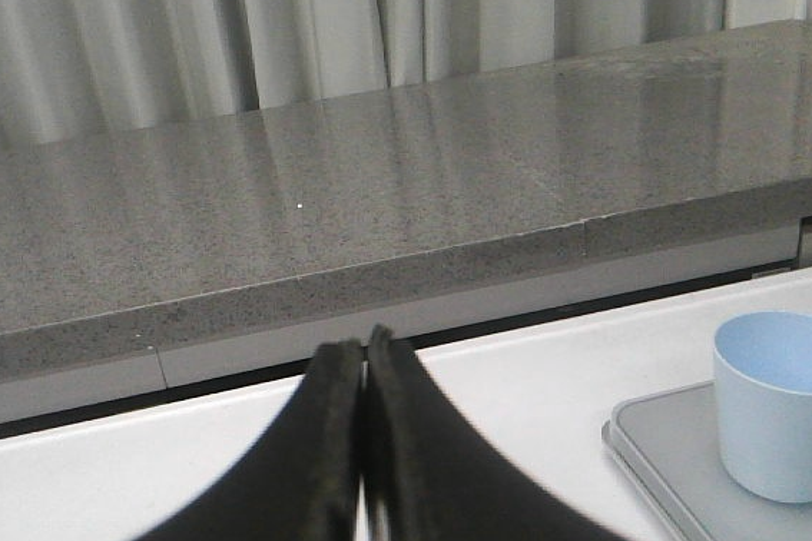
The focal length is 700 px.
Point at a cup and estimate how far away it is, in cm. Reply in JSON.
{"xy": [766, 349], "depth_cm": 40.6}
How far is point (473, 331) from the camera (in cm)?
63.4
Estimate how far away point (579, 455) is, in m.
0.485
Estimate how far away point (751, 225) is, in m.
0.633
